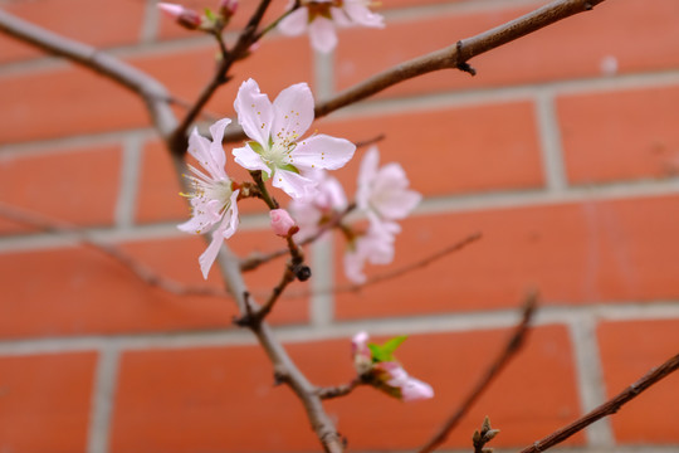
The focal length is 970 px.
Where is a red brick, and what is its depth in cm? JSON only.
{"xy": [450, 147], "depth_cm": 48.7}
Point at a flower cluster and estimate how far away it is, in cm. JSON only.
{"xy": [259, 155], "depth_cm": 27.3}
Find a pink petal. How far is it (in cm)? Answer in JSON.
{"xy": [254, 112], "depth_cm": 27.7}
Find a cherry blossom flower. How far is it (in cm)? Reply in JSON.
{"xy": [210, 194], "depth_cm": 28.9}
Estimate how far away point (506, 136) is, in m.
0.481
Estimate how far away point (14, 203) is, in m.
0.539
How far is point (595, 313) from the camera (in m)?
0.438
